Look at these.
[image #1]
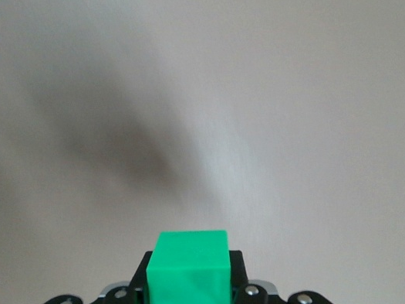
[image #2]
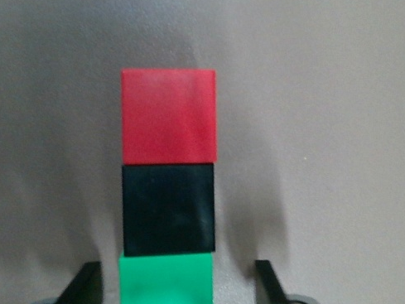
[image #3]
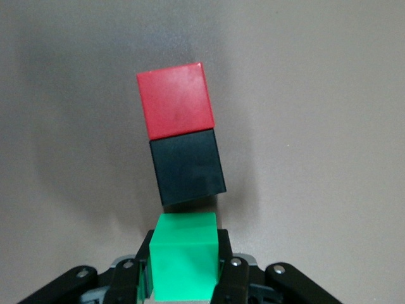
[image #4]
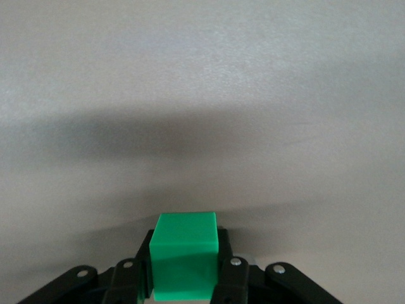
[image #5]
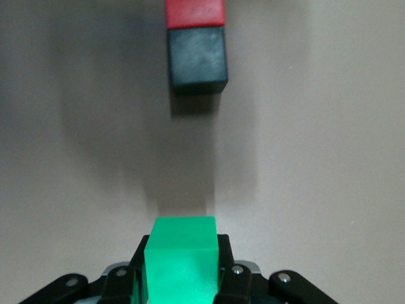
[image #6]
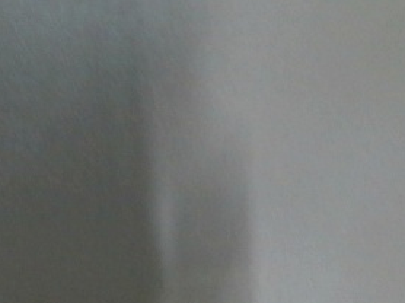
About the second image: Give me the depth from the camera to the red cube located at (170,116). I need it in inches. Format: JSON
{"value_in": 5}
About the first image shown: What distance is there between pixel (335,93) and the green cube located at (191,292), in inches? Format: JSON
{"value_in": 9}
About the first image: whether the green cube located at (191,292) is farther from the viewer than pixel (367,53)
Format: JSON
{"value": false}
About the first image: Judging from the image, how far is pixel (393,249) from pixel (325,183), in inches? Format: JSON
{"value_in": 4}
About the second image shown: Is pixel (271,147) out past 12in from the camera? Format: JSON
{"value": false}
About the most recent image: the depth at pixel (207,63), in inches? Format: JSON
{"value_in": 7}
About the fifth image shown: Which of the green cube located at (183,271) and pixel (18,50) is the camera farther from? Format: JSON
{"value": "pixel (18,50)"}
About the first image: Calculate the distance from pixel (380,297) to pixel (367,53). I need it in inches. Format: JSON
{"value_in": 9}
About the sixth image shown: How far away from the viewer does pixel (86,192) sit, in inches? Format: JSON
{"value_in": 7}
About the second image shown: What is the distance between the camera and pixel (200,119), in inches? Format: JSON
{"value_in": 5}
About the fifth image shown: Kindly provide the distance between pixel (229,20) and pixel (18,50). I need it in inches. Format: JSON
{"value_in": 6}
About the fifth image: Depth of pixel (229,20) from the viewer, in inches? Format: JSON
{"value_in": 8}
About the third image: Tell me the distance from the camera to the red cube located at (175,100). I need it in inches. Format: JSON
{"value_in": 5}
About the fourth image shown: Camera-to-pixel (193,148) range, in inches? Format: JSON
{"value_in": 6}
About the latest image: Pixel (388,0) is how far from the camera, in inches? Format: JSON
{"value_in": 8}
